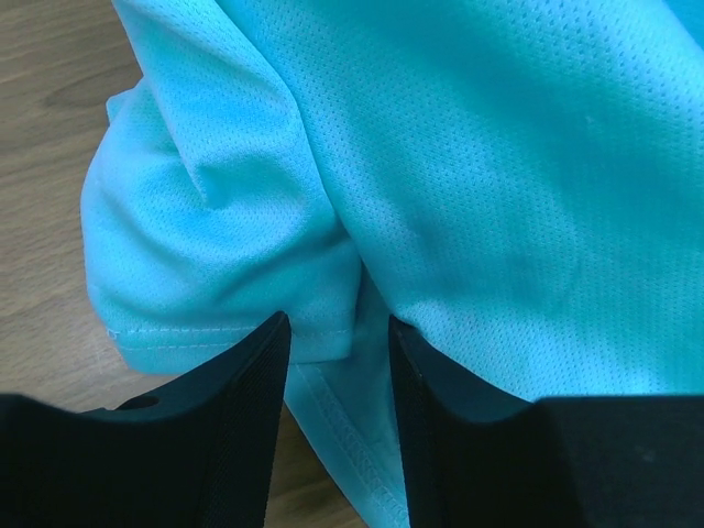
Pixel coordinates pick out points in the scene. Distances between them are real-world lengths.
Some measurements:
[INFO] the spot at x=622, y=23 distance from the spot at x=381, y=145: 5.7 cm
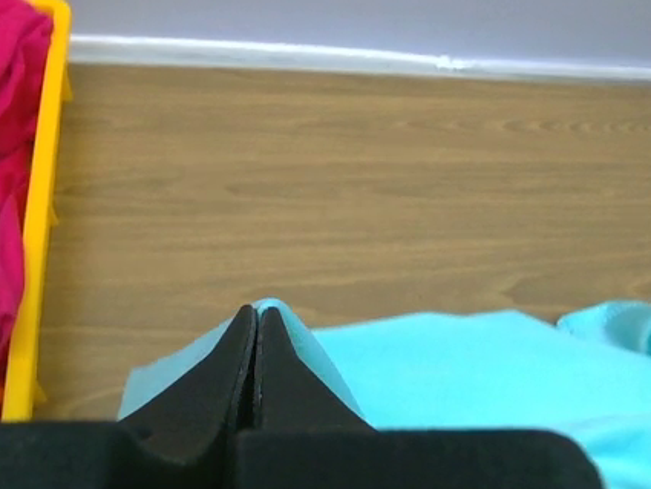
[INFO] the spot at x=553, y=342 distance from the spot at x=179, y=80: 35.9 cm
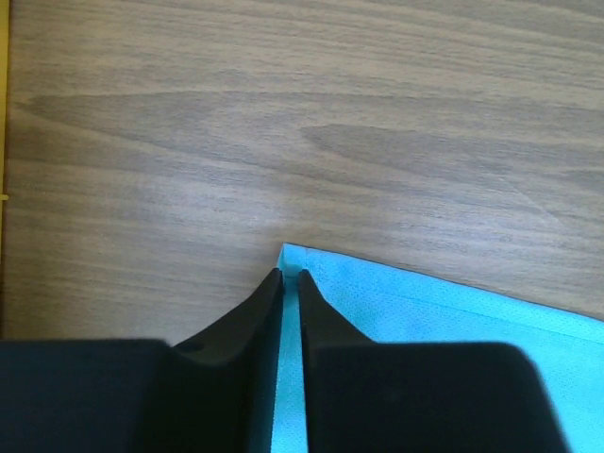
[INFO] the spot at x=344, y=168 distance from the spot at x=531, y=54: 9.1 cm
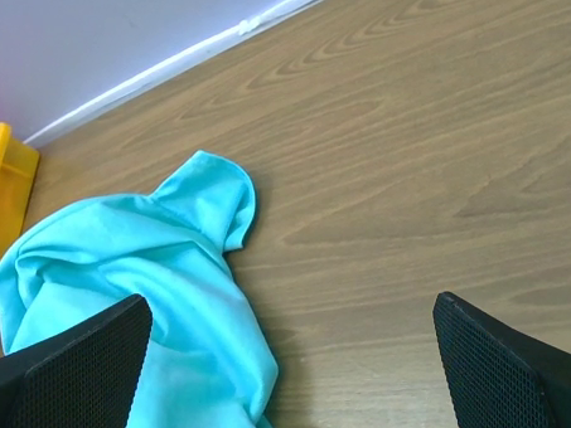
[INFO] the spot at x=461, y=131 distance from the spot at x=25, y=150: 59.6 cm
